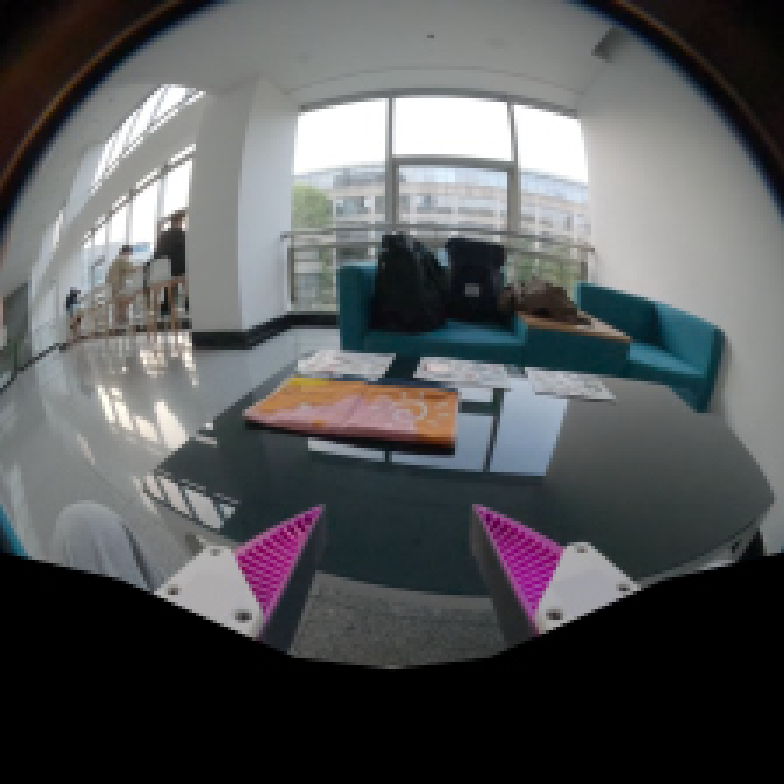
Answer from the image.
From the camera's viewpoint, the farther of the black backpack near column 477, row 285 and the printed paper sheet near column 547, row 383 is the black backpack.
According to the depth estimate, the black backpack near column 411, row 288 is 41.8 in from the camera.
